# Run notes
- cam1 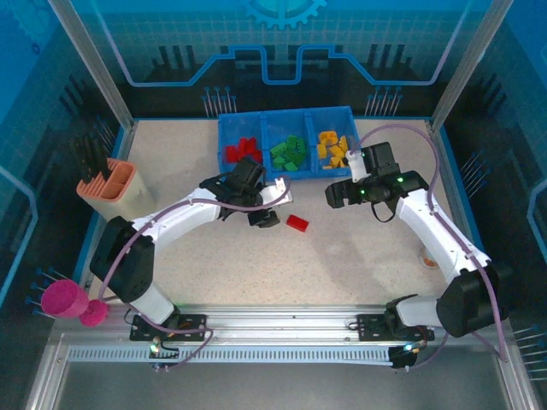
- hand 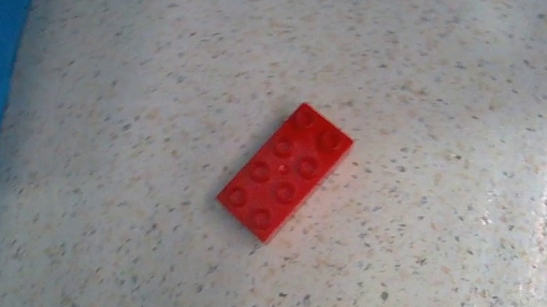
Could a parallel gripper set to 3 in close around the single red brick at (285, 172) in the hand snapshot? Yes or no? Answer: yes
